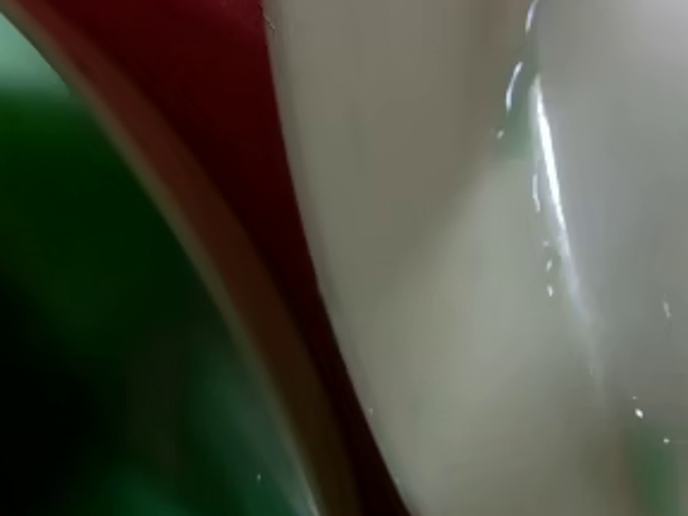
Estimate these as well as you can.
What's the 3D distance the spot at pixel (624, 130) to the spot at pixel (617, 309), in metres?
0.016 metres

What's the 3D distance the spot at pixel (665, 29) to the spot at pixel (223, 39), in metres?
0.044 metres

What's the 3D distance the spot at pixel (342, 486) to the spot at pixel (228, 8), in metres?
0.053 metres

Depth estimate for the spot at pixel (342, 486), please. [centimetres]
8.6 centimetres

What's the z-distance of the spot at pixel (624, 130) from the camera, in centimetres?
6.7 centimetres

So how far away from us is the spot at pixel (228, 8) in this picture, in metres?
0.083 metres

